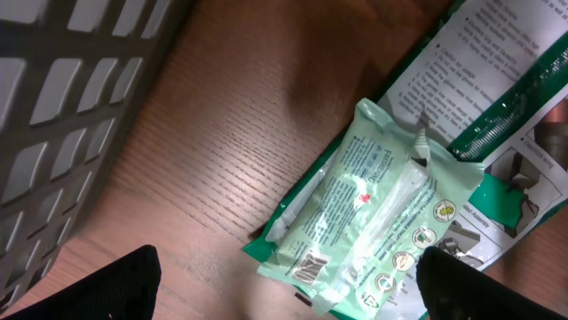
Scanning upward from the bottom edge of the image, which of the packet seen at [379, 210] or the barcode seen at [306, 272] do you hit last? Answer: The packet
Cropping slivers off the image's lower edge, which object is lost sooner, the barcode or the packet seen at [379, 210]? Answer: The barcode
